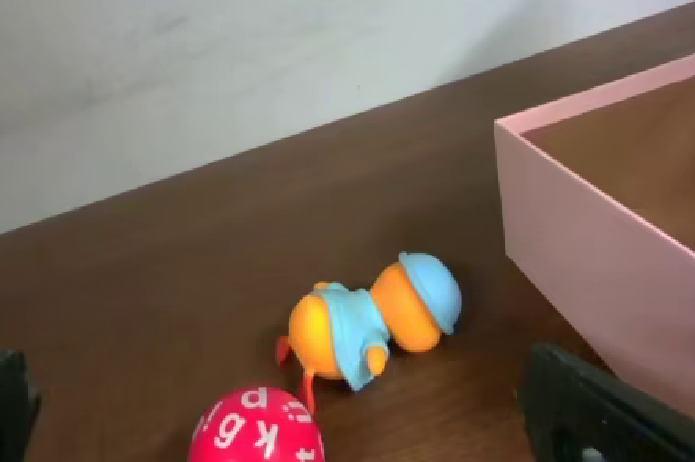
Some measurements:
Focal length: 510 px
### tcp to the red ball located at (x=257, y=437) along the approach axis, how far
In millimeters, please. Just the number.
75

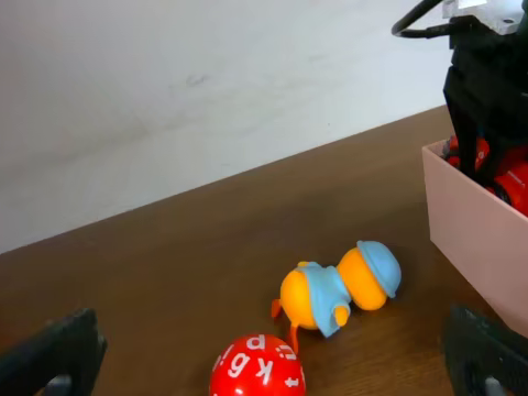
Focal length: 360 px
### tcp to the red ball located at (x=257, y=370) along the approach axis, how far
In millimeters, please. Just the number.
75

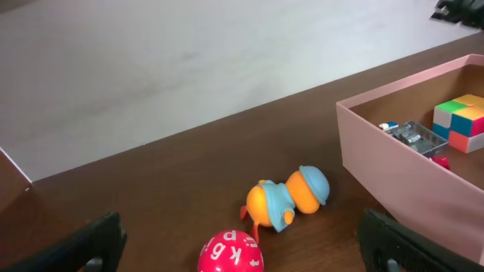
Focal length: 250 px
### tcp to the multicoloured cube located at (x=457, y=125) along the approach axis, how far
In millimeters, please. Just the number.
208

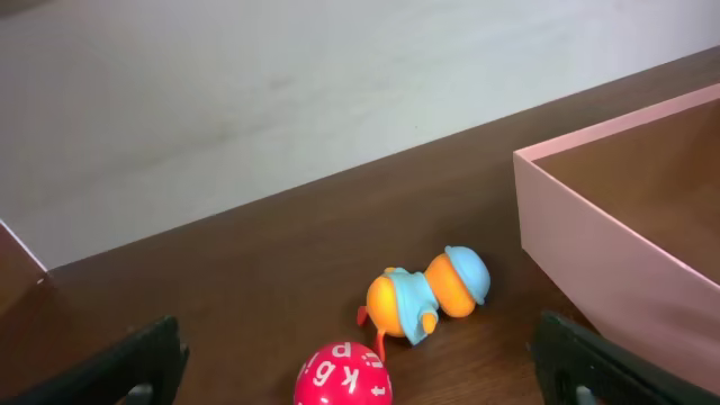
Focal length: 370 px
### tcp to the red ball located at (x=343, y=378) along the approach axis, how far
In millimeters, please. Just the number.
75

